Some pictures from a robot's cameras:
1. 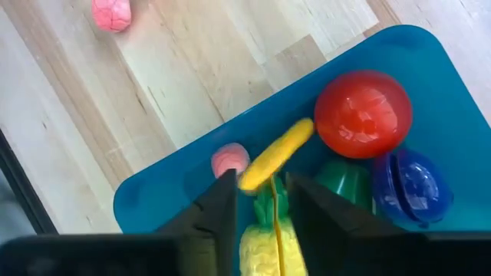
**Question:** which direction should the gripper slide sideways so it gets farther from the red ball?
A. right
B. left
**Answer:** B

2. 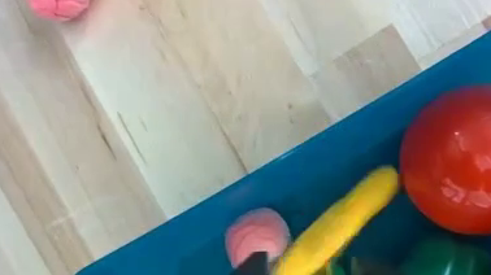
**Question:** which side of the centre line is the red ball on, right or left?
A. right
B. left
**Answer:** A

